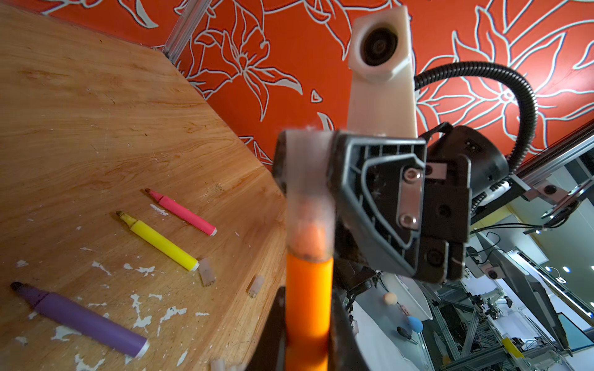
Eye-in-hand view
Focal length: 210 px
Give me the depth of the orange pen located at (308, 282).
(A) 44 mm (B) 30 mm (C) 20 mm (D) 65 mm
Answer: (D)
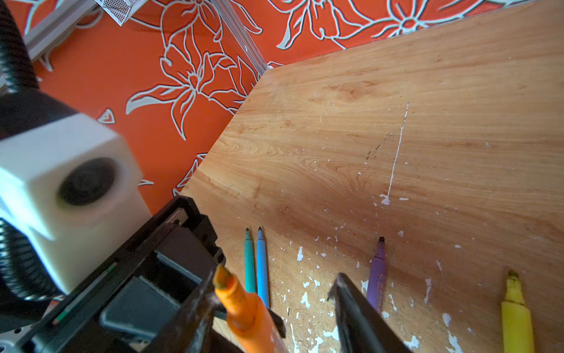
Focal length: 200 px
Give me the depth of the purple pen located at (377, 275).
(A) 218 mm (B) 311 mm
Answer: (A)
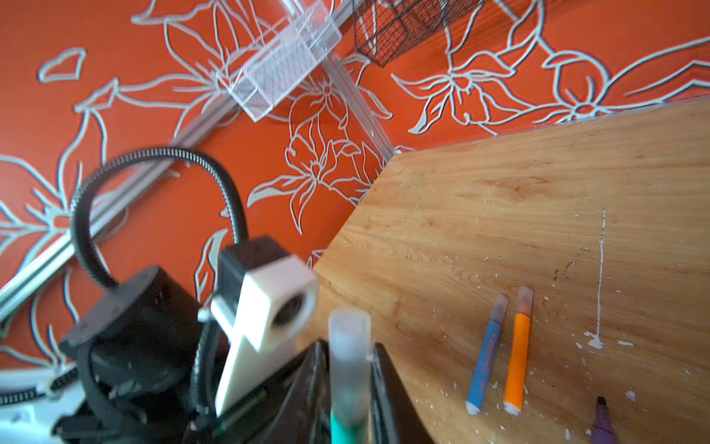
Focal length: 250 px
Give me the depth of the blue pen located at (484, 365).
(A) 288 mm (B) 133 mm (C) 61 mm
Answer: (A)
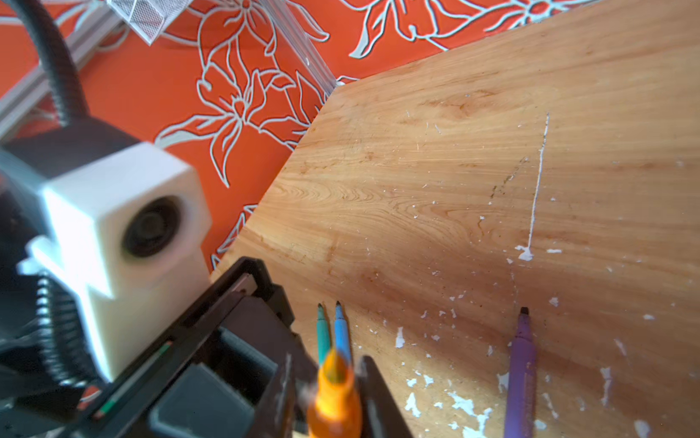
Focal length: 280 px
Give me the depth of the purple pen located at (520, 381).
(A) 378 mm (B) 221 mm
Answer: (B)
